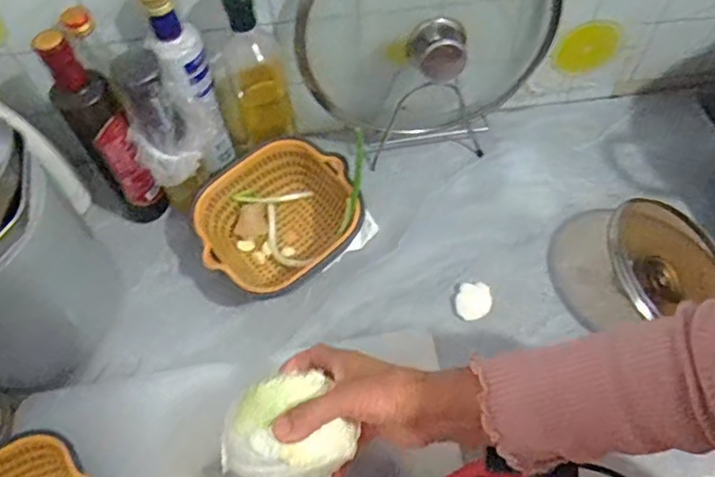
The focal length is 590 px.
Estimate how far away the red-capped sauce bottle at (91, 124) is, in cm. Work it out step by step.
Endpoints: (40, 32), (161, 215)
Real size ≈ 24.2 cm
Size in pixels = √((161 - 40)² + (215 - 32)²) = 219 px
Distance = focal length · real size / size in pixels = 590 · 24.2 / 219 = 65.2 cm
